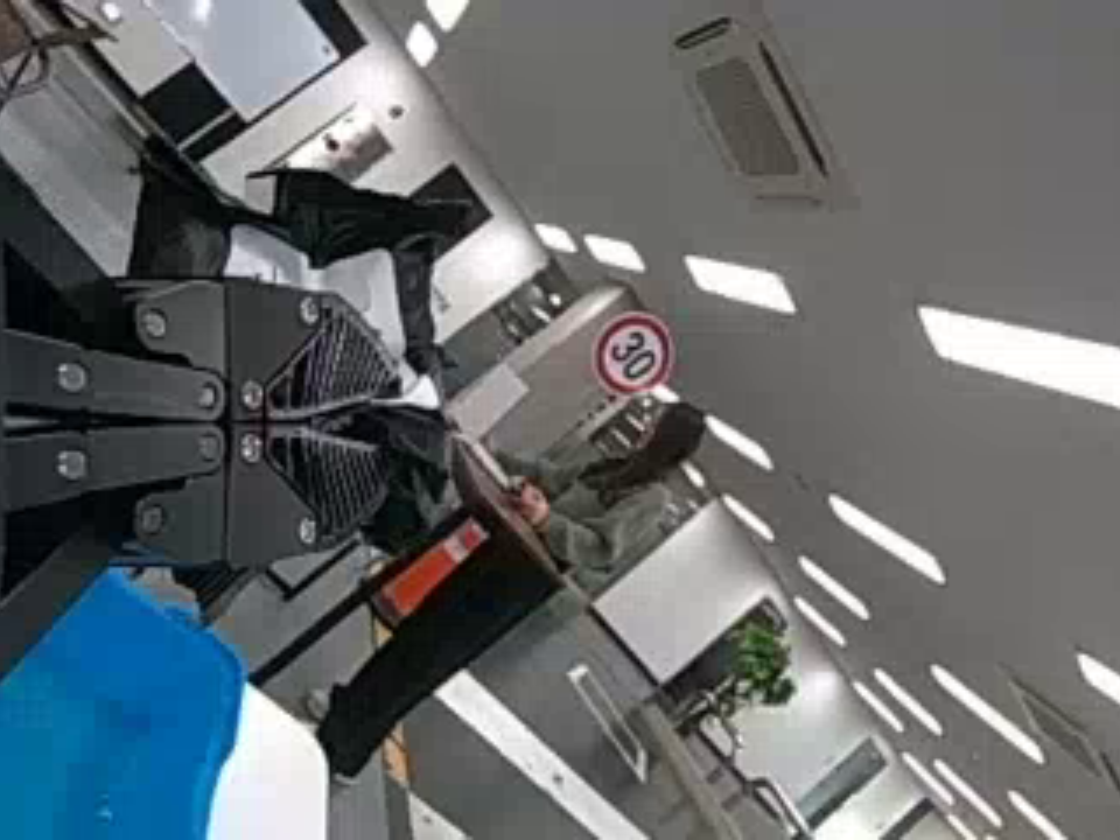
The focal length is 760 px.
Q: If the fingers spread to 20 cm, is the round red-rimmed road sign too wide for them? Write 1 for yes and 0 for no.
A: 1
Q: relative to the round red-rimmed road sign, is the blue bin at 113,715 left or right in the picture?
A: left
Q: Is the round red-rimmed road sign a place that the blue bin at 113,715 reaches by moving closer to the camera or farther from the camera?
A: farther
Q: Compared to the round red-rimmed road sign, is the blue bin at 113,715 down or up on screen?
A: down
